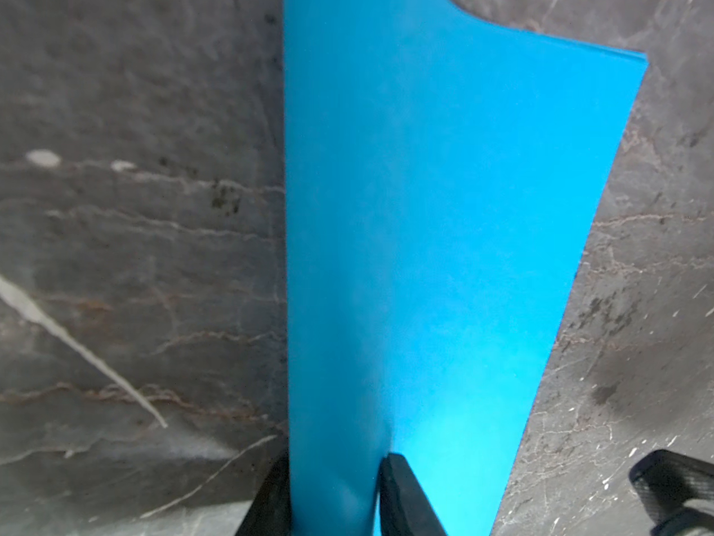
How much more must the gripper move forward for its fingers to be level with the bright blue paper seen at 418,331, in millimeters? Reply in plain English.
Along where the gripper points, the separation between its tips and the bright blue paper seen at 418,331 is 11 mm.
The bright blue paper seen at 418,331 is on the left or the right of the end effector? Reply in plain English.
The bright blue paper seen at 418,331 lies to the gripper's right.
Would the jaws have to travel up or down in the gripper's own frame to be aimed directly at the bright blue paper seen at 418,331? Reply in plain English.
In gripper coordinates, pointing straight at the bright blue paper seen at 418,331 requires the gripper to move up.
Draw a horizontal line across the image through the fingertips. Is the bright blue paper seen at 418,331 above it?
Yes.
